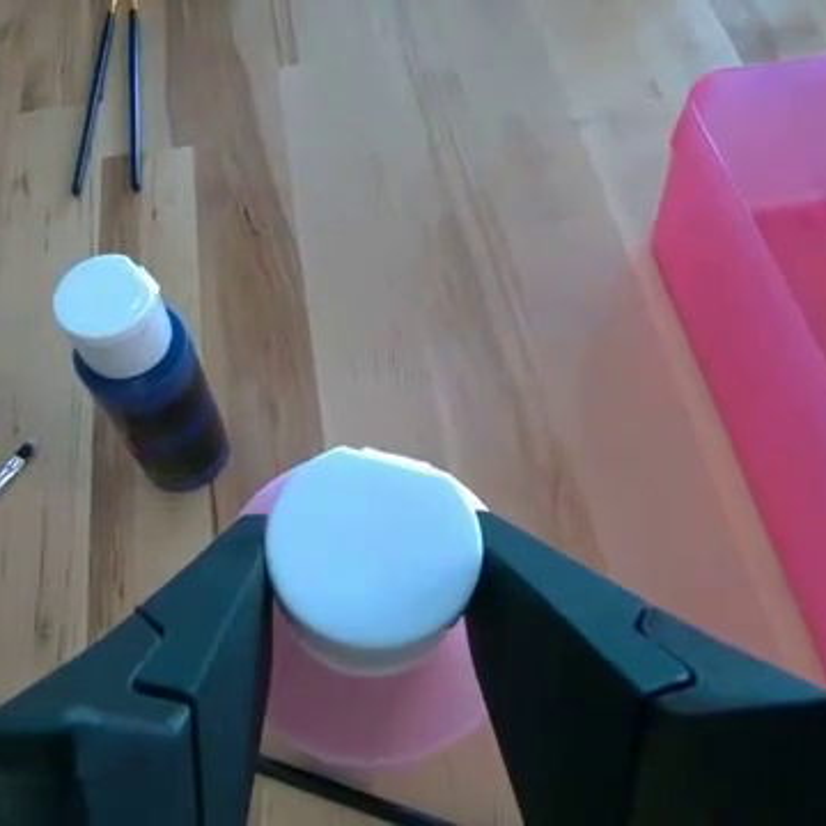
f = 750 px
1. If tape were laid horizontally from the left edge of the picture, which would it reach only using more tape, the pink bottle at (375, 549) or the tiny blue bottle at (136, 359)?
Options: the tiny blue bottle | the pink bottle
the pink bottle
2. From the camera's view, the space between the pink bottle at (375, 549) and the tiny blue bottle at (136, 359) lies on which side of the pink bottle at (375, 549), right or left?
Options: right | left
left
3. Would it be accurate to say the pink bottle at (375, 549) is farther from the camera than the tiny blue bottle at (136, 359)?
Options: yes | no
no
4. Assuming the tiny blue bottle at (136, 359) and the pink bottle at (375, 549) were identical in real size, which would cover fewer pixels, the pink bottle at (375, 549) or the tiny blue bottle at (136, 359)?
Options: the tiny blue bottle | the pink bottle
the tiny blue bottle
